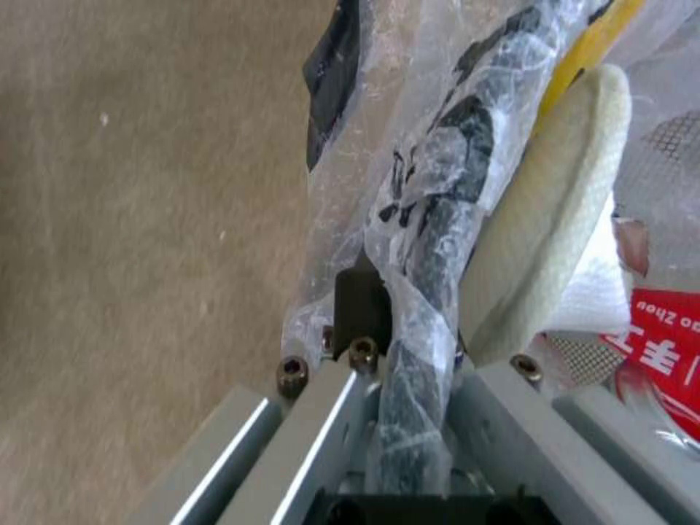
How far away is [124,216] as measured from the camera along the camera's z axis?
48.5cm

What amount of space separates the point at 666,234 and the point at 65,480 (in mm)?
575

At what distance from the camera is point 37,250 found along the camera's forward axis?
1.541ft

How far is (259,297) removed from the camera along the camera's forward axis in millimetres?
468

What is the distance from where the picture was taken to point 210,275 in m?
0.470

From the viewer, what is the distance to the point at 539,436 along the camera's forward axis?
2.91 inches

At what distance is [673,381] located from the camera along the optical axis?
6.93 inches

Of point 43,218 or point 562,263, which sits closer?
point 562,263

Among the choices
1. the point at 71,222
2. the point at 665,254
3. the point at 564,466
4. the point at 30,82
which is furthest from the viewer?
the point at 30,82

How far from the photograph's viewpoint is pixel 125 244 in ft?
1.561

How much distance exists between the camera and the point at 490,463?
8.7 centimetres

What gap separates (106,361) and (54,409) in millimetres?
68

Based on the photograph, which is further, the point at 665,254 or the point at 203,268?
the point at 203,268

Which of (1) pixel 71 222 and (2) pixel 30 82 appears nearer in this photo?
(1) pixel 71 222

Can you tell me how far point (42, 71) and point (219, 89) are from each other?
0.278 meters

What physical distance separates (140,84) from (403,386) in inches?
24.00

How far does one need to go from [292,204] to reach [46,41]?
0.456 m

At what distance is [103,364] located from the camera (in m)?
0.438

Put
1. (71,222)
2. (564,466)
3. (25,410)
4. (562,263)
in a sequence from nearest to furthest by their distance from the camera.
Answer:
(564,466) → (562,263) → (25,410) → (71,222)

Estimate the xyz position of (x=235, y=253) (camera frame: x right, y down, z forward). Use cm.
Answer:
(-15.4, -1.2, 48.0)

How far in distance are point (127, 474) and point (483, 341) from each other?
44.5 centimetres

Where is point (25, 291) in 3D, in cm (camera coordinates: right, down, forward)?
(-42.1, 2.6, 45.6)

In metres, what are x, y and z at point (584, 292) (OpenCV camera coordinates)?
(0.082, 0.007, 0.123)
